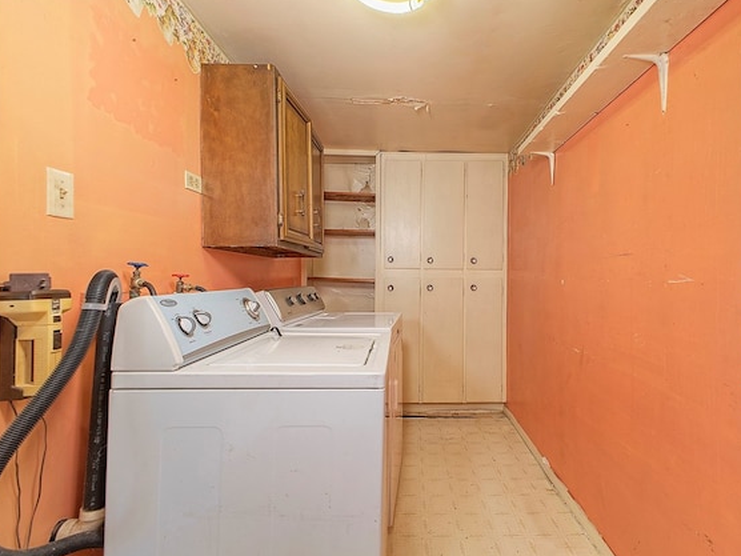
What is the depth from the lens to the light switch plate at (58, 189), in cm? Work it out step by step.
Edge pixels: (59, 169), (59, 218)
True size parallel to the image plane ~ 11.9 cm
Apparent size = 218 - 169 = 49 px
Focal length ~ 370 px
Depth = focal length * true size / apparent size = 370 * 11.9 / 49 = 89.9 cm
